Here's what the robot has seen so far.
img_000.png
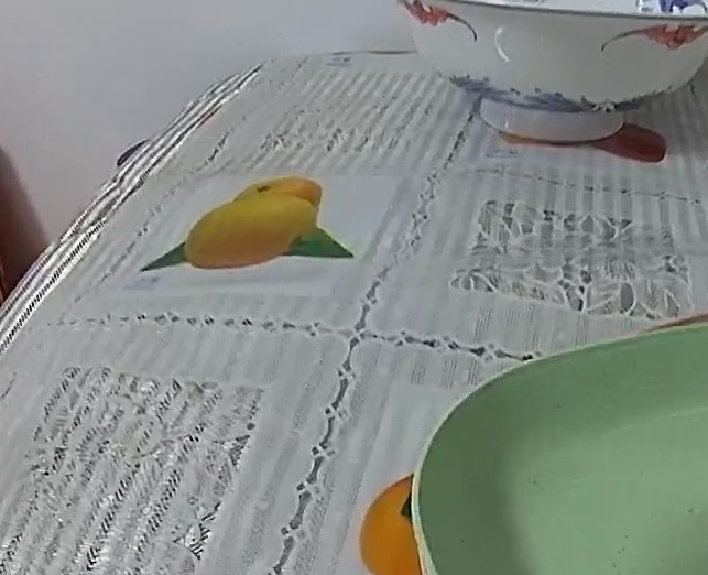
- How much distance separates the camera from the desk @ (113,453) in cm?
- I'd estimate 19.5cm.
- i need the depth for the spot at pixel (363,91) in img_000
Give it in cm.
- 39.4cm.
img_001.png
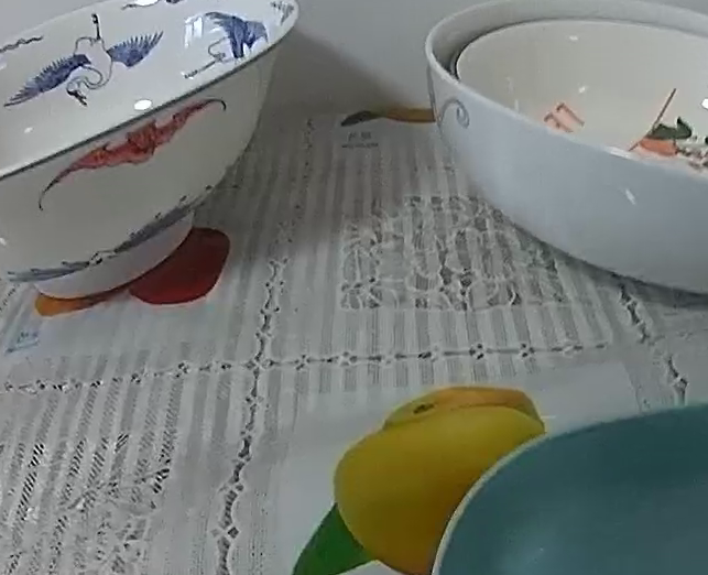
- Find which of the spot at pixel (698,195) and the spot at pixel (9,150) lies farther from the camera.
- That's the spot at pixel (9,150).
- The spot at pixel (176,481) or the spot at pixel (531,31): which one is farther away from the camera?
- The spot at pixel (531,31) is farther.
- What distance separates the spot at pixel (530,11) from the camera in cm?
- 29.3cm.
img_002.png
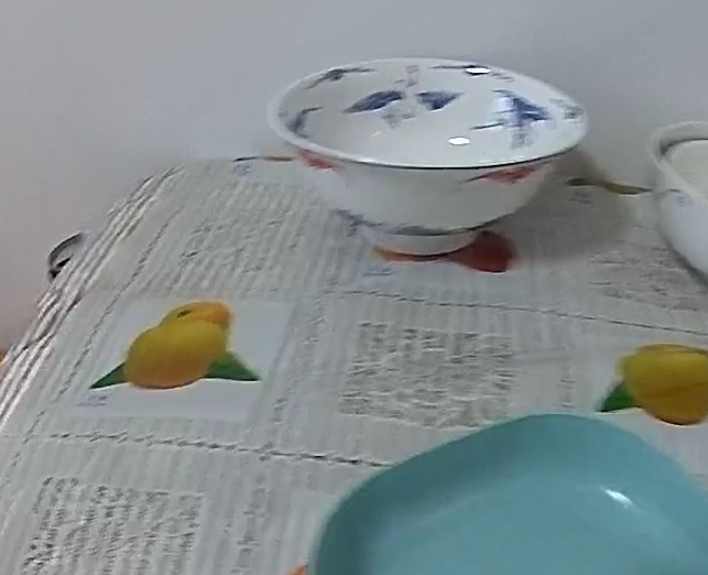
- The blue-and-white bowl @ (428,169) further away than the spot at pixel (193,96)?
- no
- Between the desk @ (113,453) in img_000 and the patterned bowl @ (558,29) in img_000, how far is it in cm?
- 21.9cm or so.
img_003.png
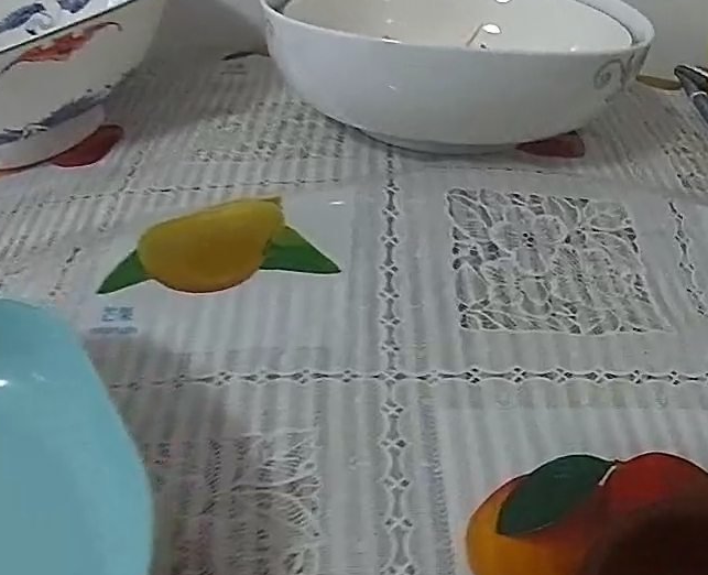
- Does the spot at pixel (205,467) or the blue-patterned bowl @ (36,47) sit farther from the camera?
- The blue-patterned bowl @ (36,47) lies farther out.
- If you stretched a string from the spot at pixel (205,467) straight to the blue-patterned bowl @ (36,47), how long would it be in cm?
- ~21.1cm
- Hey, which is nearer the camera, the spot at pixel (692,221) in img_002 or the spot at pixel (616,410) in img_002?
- That would be the spot at pixel (616,410) in img_002.
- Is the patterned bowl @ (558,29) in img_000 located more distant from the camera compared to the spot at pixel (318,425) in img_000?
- yes
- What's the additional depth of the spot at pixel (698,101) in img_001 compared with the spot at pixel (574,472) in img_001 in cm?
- Estimated 14.6cm.
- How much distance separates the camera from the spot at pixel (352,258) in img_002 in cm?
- Its depth is about 40.1cm.
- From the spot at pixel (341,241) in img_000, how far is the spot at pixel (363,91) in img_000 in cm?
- Approximately 16.5cm.
